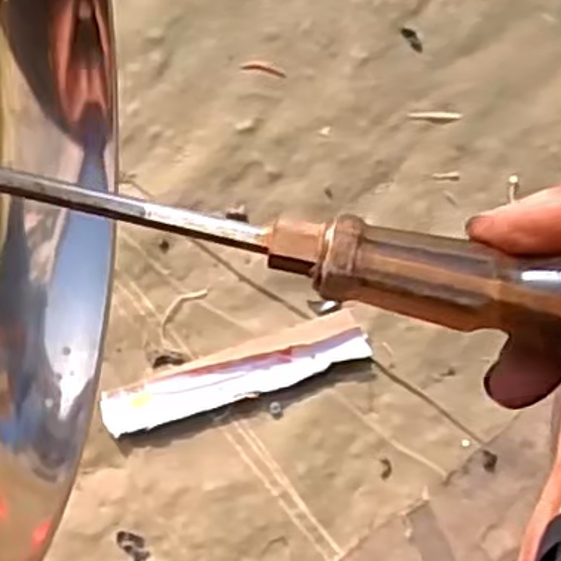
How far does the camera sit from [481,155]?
2.404 feet

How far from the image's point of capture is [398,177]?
72.6 centimetres

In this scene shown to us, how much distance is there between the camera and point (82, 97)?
0.326m

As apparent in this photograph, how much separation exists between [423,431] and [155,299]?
23.0cm

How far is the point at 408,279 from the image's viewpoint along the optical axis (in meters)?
0.231

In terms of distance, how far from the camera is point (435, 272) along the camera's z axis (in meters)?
0.231

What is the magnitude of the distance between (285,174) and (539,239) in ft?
1.591

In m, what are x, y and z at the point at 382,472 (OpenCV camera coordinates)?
(0.076, 0.146, 0.697)

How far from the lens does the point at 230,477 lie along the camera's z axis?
0.684 meters

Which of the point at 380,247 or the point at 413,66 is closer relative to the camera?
the point at 380,247

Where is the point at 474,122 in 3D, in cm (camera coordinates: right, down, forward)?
(14.8, -12.2, 73.0)

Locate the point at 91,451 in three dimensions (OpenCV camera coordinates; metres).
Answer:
(-0.144, 0.130, 0.681)

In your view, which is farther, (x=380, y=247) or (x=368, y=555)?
(x=368, y=555)

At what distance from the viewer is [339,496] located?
690 millimetres

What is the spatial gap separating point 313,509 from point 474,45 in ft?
1.232

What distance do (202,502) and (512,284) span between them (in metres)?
0.495

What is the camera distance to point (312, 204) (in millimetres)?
709

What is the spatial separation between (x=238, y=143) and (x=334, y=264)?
0.485m

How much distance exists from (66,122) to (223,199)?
14.79 inches

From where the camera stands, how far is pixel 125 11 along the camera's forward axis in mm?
696
